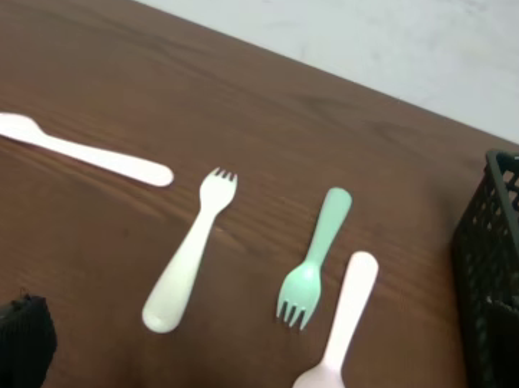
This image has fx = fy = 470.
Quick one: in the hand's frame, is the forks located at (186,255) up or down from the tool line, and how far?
4.8 inches down.

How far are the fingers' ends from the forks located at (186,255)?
About 8.7 inches.

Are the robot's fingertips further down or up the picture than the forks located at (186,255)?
Down.

